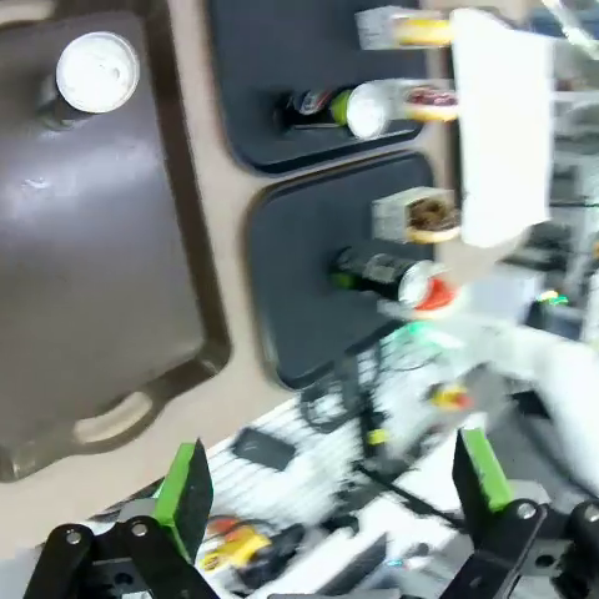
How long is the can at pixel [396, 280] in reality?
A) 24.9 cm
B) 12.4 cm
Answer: B) 12.4 cm
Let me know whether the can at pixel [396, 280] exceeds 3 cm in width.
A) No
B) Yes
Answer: B) Yes
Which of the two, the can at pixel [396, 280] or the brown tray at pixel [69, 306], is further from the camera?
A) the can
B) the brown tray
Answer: A) the can
